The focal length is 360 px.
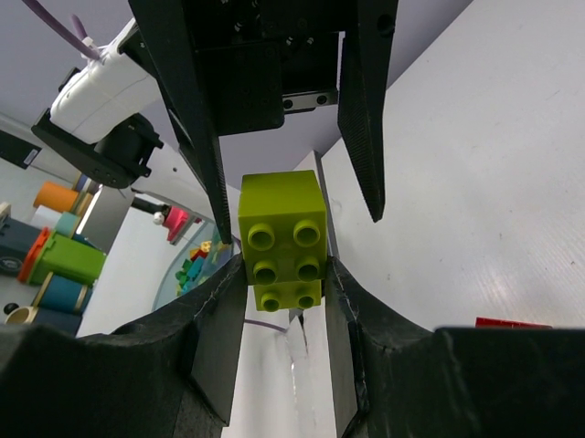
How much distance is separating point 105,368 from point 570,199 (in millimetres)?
427

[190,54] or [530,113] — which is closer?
[190,54]

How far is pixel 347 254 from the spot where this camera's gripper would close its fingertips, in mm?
471

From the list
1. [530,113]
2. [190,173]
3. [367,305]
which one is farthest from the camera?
[190,173]

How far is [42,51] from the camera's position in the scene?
26.38 inches

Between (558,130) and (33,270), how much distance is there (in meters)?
2.681

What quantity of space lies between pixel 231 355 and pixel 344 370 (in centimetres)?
4.6

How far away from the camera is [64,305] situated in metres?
2.176

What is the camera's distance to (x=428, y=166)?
542 millimetres

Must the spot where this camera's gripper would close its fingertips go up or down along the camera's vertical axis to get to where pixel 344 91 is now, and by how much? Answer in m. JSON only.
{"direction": "up", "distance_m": 0.077}

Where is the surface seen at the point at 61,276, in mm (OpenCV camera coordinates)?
(-1508, 373, 2253)

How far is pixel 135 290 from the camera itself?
1.613 metres

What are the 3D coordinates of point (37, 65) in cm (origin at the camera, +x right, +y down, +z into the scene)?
(-50.8, -29.4, 68.7)

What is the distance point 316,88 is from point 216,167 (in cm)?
6.7

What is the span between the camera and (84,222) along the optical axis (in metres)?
0.927

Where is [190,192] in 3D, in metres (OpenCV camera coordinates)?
(-0.160, -0.037, 0.526)

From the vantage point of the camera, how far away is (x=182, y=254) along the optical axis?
1158 millimetres

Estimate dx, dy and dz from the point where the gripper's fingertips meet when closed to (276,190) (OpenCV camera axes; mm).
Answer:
(-4, -30, -1)

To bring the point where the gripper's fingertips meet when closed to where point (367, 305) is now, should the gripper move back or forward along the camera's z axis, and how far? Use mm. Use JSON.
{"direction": "back", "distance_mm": 58}

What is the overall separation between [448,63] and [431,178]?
22.6 cm

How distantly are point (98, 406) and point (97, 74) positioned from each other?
358mm

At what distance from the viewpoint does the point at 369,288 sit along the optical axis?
534 millimetres

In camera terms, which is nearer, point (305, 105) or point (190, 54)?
point (190, 54)

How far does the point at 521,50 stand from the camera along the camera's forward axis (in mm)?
485

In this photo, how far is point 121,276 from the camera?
6.285 feet

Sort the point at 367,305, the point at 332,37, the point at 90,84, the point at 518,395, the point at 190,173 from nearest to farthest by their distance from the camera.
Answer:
the point at 518,395 → the point at 367,305 → the point at 332,37 → the point at 90,84 → the point at 190,173

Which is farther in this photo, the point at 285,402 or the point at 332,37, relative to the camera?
the point at 285,402
